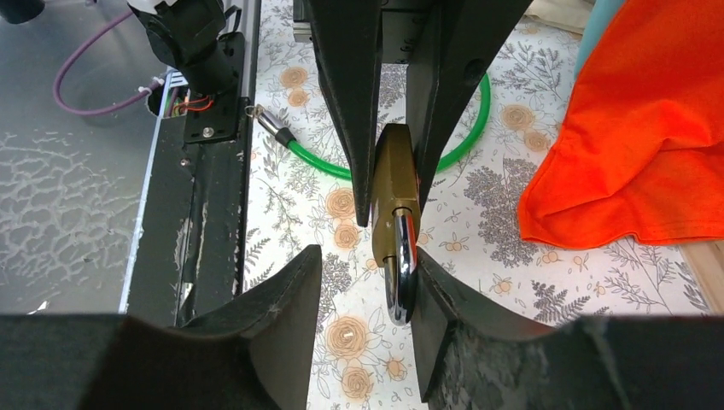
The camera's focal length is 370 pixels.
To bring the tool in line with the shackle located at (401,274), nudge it right.
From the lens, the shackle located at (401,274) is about twelve centimetres away.
